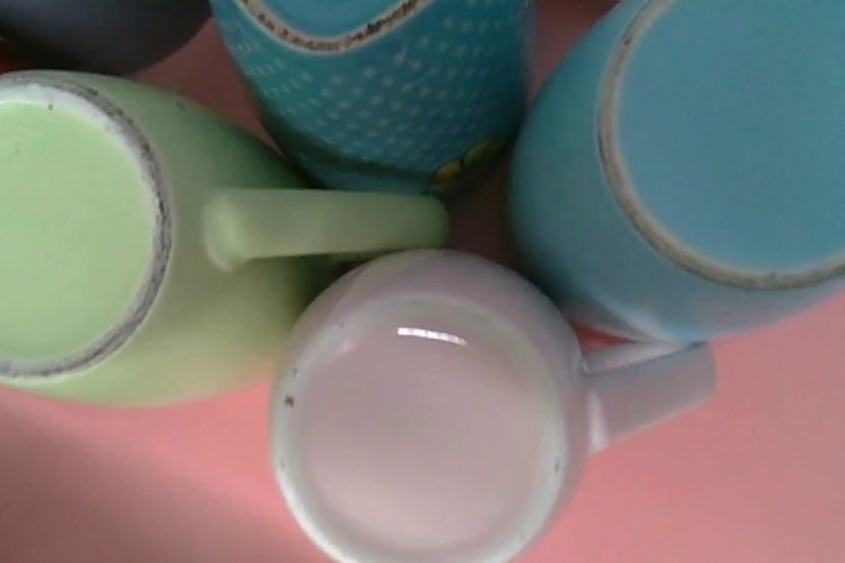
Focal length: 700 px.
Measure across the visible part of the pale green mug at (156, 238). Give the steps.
Real size ~ 6.6 cm
Edge pixels: (90, 400), (208, 111)
Size in the image = sqrt((208 - 90)**2 + (400 - 111)**2) = 312 px
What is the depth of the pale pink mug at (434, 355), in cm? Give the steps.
Real size ~ 5.8 cm
Edge pixels: (360, 267), (560, 504)
Size in the image = sqrt((560 - 360)**2 + (504 - 267)**2) = 310 px
Depth = focal length * real size / size in the image = 700 * 5.8 / 310 = 13.1 cm
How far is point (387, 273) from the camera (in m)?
0.134
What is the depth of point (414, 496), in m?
0.124
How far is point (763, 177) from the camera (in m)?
0.114
